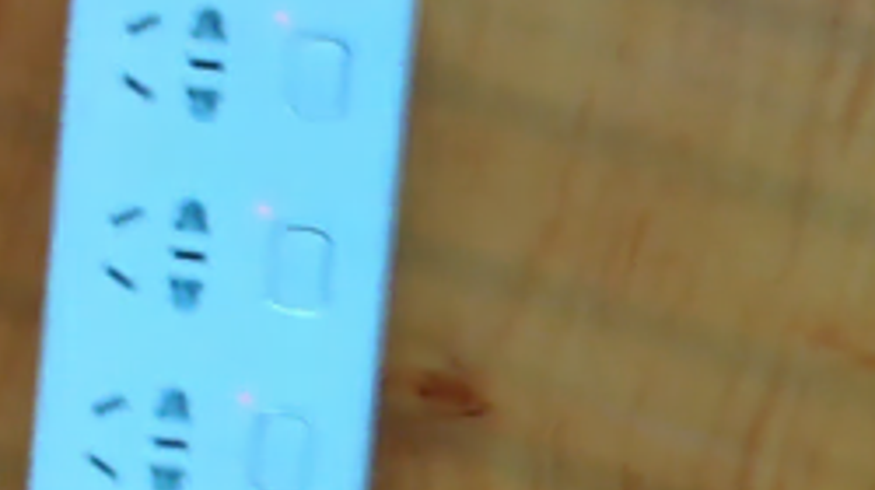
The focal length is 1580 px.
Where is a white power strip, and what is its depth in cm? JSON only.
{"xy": [246, 12], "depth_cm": 35.2}
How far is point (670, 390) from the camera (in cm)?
38.7
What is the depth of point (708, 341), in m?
0.386
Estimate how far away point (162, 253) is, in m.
0.354
